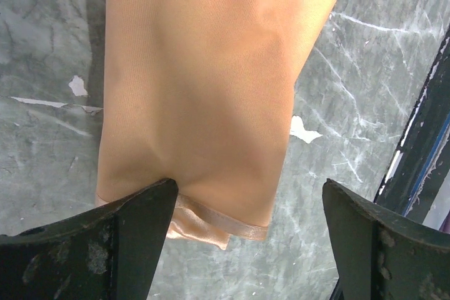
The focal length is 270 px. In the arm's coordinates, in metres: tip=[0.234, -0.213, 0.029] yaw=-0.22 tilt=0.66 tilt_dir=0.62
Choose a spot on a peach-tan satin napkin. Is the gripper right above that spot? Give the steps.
Peach-tan satin napkin: pixel (206, 56)
Where the gripper would land: (245, 183)
Offset right in the image ≈ -0.016 m
Offset up in the image ≈ 0.066 m
Image right, in the arm's axes = (cos(yaw), sin(yaw)) = (cos(-0.22), sin(-0.22)) = (0.976, -0.218)
Image up, in the arm's axes = (-sin(yaw), cos(yaw)) = (0.218, 0.976)
Move = offset right · image right + offset up · image up = -0.016 · (0.976, -0.218) + 0.066 · (0.218, 0.976) = (-0.001, 0.068) m
Goal = tip + move = (0.234, -0.213) + (-0.001, 0.068) = (0.233, -0.145) m
Distance to move = √((-0.001)² + 0.068²) = 0.068 m
Lined up (within 0.02 m)? 0.068 ≥ 0.02, so no
